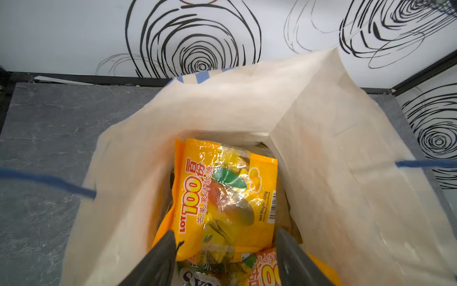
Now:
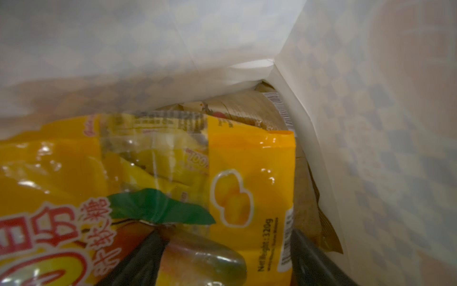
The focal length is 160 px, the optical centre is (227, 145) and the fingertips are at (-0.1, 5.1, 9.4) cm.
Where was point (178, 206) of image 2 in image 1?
[232, 176]
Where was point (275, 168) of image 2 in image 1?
[270, 171]
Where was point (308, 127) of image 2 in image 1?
[283, 166]
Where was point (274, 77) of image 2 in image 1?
[267, 141]
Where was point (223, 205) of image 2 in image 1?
[251, 180]
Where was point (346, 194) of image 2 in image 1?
[300, 201]
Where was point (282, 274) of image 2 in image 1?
[269, 225]
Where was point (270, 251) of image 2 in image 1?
[265, 208]
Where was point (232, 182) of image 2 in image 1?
[255, 172]
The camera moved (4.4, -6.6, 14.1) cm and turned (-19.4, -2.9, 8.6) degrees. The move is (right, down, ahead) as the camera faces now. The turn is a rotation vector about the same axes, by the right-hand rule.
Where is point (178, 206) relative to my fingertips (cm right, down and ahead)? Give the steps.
In image 1: (232, 176)
Lens distortion: small
Corrected for the turn = (232, 176) rotated by (19.4, 2.9, -8.6) degrees = (241, 120)
Parallax in y = 120 - 206 = -86 px
Pixels from centre = 120 - 145 = -25 px
Depth = (focal length · move down - pixels from centre · move ahead) / parallax = (160 · (-6.6) - (-25) · 14.1) / (-86) = (-1056 - (-352.5)) / (-86) = -703.5 / (-86) = 8.2 cm
Right of the camera = (x - centre x) · depth / focal length = (178 - 227) · 8.2 / 160 = -2.5 cm
Down from the camera = (y - centre y) · depth / focal length = (206 - 145) · 8.2 / 160 = 3.1 cm
From the fingertips = (right, down, depth) - fingertips = (-2.5, 3.1, 8.2) - (-0.1, 5.1, 9.4) = (-2.4, -2.0, -1.2) cm
Is that point where the fingertips would close? no
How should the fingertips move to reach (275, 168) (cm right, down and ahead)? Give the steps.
In image 1: (270, 171)
Lens distortion: small
Corrected for the turn = (270, 171) rotated by (19.4, 2.9, -8.6) degrees = (279, 109)
Parallax in y = 109 - 168 = -59 px
Pixels from centre = 109 - 145 = -36 px
Depth = (focal length · move down - pixels from centre · move ahead) / parallax = (160 · (-6.6) - (-36) · 14.1) / (-59) = (-1056 - (-507.6)) / (-59) = -548.4 / (-59) = 9.3 cm
Right of the camera = (x - centre x) · depth / focal length = (275 - 227) · 9.3 / 160 = 2.8 cm
Down from the camera = (y - centre y) · depth / focal length = (168 - 145) · 9.3 / 160 = 1.3 cm
From the fingertips = (right, down, depth) - fingertips = (2.8, 1.3, 9.3) - (-0.1, 5.1, 9.4) = (2.9, -3.8, -0.1) cm
Is that point where the fingertips would close? no
